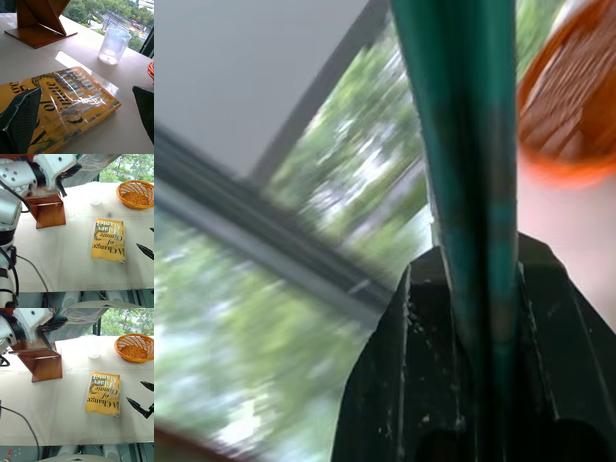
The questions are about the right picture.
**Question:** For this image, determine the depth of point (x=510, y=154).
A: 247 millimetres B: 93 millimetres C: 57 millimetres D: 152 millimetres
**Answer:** C

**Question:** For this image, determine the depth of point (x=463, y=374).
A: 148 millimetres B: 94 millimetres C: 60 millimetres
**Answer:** C

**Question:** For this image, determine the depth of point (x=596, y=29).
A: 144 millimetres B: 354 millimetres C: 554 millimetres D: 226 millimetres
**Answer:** C

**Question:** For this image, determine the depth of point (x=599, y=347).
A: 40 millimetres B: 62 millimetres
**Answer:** B

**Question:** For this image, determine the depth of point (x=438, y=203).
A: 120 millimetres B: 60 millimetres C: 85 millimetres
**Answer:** B

